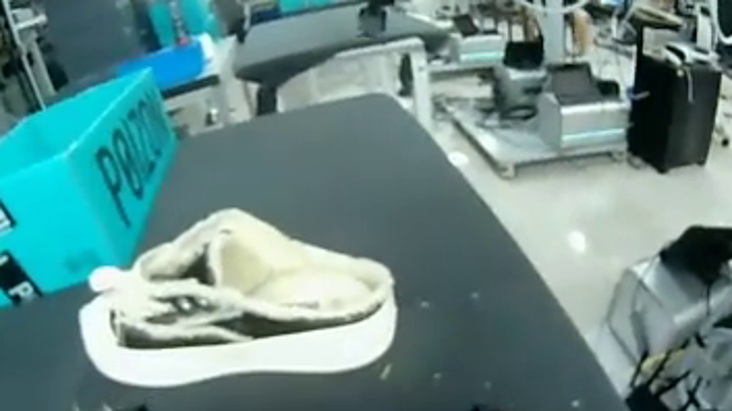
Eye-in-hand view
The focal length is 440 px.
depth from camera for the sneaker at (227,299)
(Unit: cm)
27.0 cm
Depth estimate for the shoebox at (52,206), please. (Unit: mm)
410 mm
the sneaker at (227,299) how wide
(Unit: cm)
12.1 cm
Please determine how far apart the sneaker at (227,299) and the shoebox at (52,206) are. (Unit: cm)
27.4 cm
